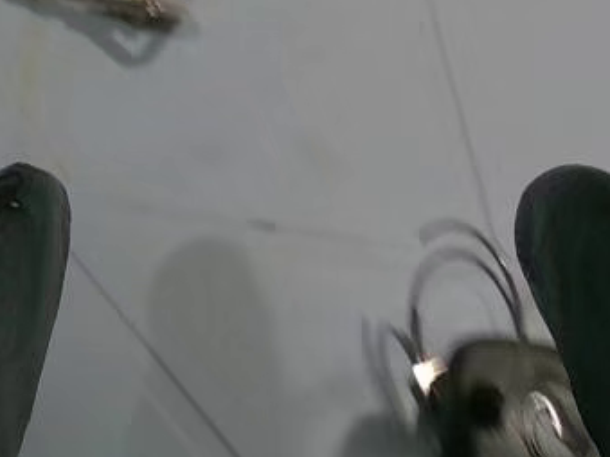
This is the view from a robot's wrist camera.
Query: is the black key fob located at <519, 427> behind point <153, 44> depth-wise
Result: no
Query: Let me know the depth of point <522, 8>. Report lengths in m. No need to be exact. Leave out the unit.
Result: 0.19
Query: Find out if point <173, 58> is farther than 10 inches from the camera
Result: no
